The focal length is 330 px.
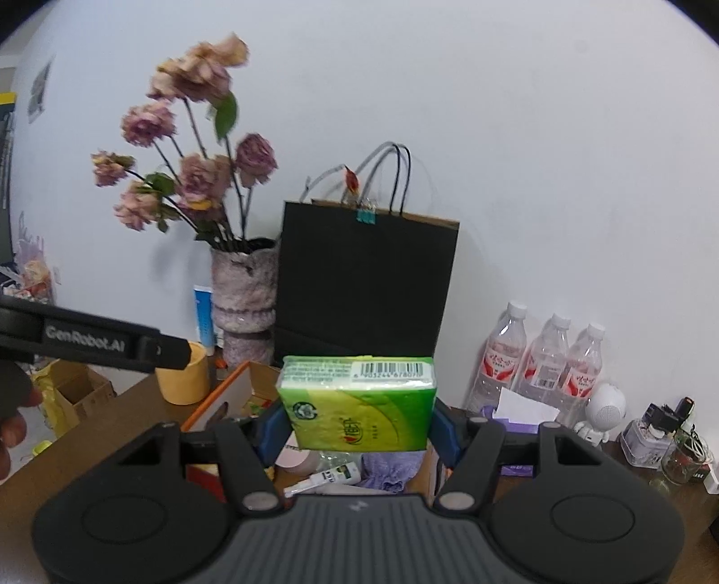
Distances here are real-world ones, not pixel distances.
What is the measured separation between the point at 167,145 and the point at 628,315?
39.69 inches

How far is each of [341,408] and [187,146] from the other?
0.74m

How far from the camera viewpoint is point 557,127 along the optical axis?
1.225ft

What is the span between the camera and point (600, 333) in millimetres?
427

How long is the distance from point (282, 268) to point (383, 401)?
403 mm

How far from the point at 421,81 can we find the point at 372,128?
115mm

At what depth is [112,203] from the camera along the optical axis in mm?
753

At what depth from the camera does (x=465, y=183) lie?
462mm

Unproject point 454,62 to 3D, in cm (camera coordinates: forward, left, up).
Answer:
(38.6, -14.8, 40.8)

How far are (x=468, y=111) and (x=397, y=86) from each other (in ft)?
0.40

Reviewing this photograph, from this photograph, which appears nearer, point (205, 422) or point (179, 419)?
point (205, 422)

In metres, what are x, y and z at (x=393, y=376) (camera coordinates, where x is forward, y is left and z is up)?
(0.121, -0.013, -0.019)

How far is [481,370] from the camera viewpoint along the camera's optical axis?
515mm

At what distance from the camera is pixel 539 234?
45.0 cm

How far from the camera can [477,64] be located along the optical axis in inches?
14.75

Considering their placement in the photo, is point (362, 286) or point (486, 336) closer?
point (362, 286)

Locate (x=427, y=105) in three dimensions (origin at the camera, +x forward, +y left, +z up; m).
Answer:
(0.431, -0.106, 0.341)

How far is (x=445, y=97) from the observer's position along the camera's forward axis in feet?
1.37

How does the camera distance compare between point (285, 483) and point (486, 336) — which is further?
point (486, 336)

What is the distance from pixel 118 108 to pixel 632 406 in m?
1.47

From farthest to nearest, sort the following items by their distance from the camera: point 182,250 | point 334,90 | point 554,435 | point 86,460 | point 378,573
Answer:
point 182,250 > point 334,90 > point 86,460 > point 554,435 > point 378,573

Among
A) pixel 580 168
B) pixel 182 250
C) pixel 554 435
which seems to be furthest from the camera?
pixel 182 250

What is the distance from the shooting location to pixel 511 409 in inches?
18.02
